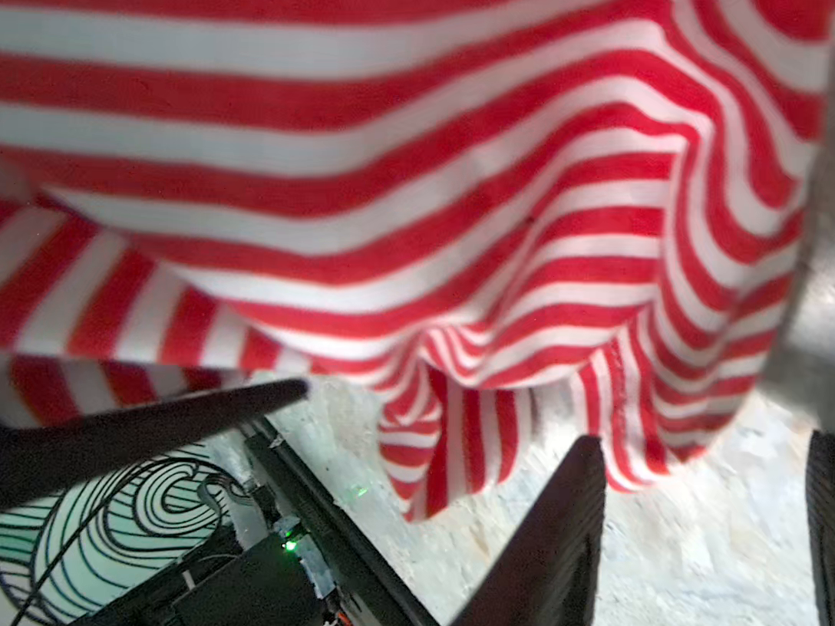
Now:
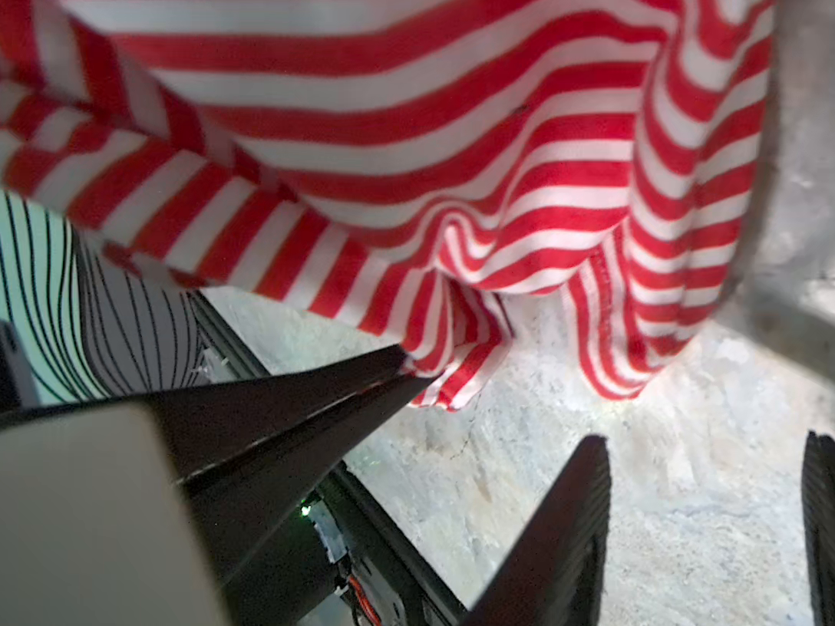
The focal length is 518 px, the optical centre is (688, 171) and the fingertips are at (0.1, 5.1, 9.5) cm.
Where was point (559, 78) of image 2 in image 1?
[573, 172]
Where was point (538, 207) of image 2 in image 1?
[543, 304]
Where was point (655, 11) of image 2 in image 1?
[688, 106]
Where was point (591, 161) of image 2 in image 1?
[606, 256]
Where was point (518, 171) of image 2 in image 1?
[519, 271]
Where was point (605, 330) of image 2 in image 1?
[618, 422]
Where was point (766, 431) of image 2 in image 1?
[793, 530]
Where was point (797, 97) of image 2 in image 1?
out of view
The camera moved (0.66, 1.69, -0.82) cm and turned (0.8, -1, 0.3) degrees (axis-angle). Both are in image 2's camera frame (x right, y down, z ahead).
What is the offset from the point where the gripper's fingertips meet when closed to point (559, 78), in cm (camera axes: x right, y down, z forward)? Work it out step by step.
In image 1: (573, 172)
Lens distortion: small
Without the rotation = (573, 172) rotated by (-0.8, 1, -0.3) degrees = (582, 180)
Shift in y = 180 − 78 = 102 px
Pixels from centre = 180 − 171 = 9 px
Depth = (focal length × move down − pixels from centre × move ahead) ÷ shift = (518 × 1.69 − 9 × (-0.82)) ÷ 102 = (875.42 − (-7.38)) ÷ 102 = 882.8 ÷ 102 = 8.7 cm
Right of the camera ≈ -2.2 cm
Down from the camera ≈ -1.4 cm
Offset = (right, down, depth) − fingertips = (-2.2, -1.4, 8.7) − (0.1, 5.1, 9.5) = (-2.3, -6.5, -0.8) cm
Between the fingers? no
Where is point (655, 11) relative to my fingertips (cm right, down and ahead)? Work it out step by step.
In image 1: (688, 106)
Lens distortion: small
Without the rotation = (688, 106) rotated by (-0.8, 1, -0.3) degrees = (697, 113)
Shift in y = 113 − 11 = 102 px
Pixels from centre = 113 − 171 = -58 px
Depth = (focal length × move down − pixels from centre × move ahead) ÷ shift = (518 × 1.69 − (-58) × (-0.82)) ÷ 102 = (875.42 − 47.56) ÷ 102 = 827.86 ÷ 102 = 8.1 cm
Right of the camera ≈ -0.5 cm
Down from the camera ≈ -2.3 cm
Offset = (right, down, depth) − fingertips = (-0.5, -2.3, 8.1) − (0.1, 5.1, 9.5) = (-0.6, -7.4, -1.4) cm
Between the fingers? no
